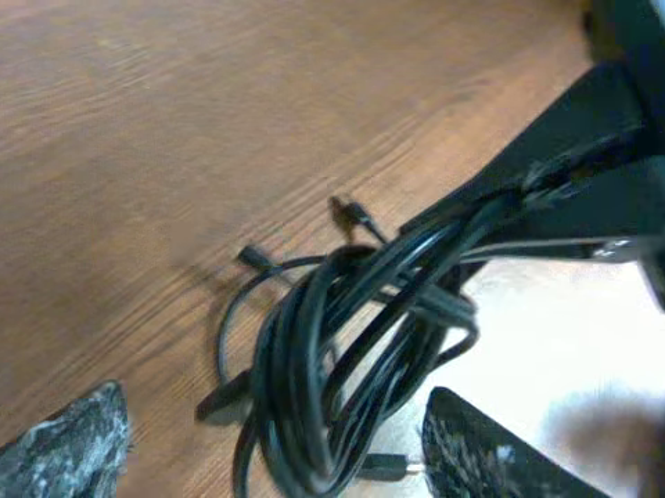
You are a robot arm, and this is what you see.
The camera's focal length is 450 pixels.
With respect to the fingers, the silver-tipped plug at (389, 465) is located on the right.
Only counting the approach direction, the silver-tipped plug at (389, 465) is forward of the fingertip plane by 11 cm.
